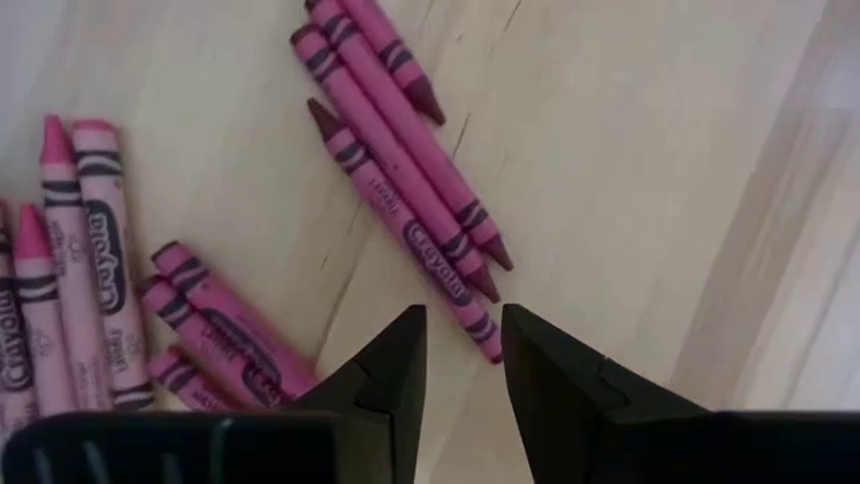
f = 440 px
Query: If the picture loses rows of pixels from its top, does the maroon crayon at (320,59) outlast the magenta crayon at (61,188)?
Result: no
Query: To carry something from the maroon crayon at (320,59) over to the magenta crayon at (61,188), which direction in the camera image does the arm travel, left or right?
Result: left
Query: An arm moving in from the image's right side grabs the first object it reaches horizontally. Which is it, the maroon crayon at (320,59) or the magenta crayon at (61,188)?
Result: the maroon crayon
